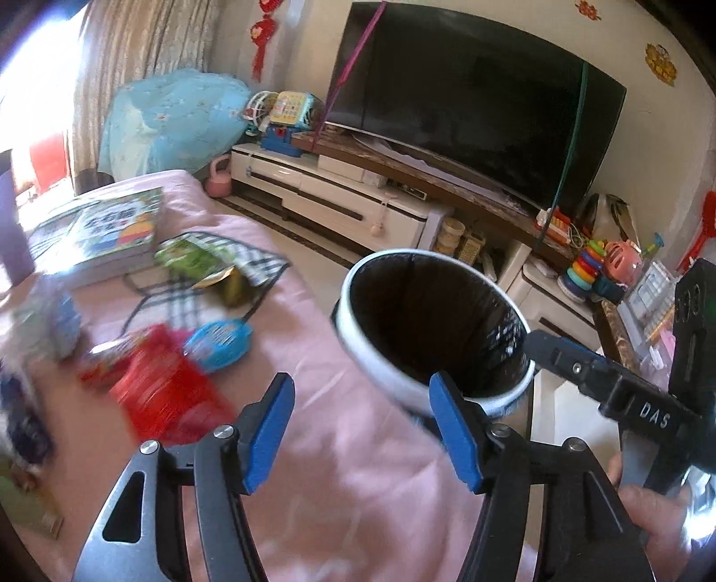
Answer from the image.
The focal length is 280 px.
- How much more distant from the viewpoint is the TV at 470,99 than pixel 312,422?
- 62.2 cm
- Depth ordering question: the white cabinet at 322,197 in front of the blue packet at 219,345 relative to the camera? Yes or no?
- No
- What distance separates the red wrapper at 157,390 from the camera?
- 11.9 cm
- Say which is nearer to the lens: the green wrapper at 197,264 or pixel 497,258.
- The green wrapper at 197,264
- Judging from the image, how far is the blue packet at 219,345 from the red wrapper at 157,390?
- 7.4 cm
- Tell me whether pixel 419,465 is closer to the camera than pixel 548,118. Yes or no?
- Yes
